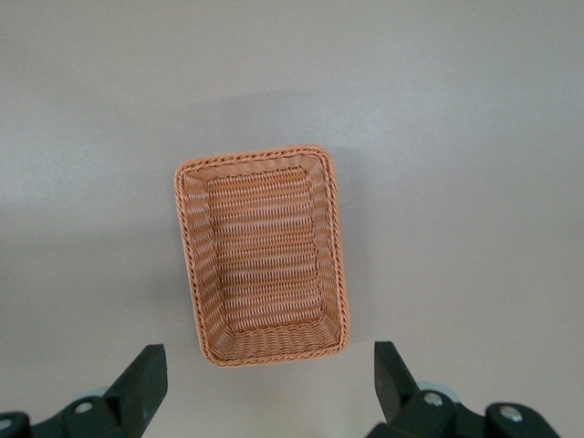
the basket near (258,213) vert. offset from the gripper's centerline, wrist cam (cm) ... up 2.0
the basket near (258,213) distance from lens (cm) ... 59.6
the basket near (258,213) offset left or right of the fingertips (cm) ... left 4.5
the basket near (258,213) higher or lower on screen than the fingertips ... higher
